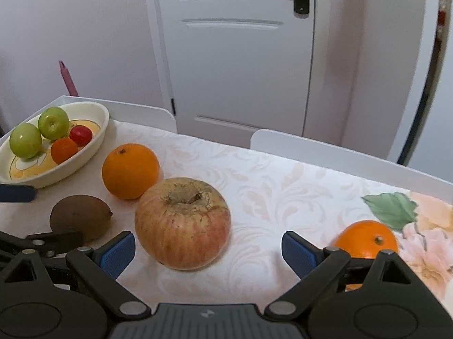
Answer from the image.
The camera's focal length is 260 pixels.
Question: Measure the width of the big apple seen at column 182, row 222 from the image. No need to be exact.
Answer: 7 cm

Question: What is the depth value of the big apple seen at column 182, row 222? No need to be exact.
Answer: 16 cm

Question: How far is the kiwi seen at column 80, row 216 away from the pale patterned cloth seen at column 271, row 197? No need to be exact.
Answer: 18 cm

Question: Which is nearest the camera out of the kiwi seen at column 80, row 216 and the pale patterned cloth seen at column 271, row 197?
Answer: The kiwi

